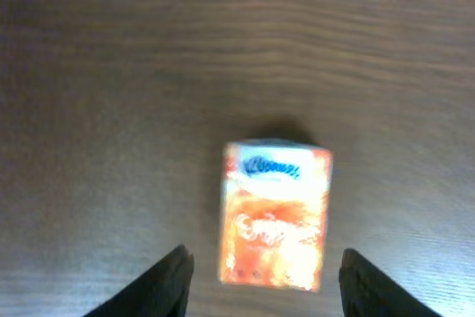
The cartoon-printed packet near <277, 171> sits 2 in from the gripper's fingertips.
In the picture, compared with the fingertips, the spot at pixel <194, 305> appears lower.
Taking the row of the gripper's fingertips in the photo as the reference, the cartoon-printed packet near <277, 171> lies above it.
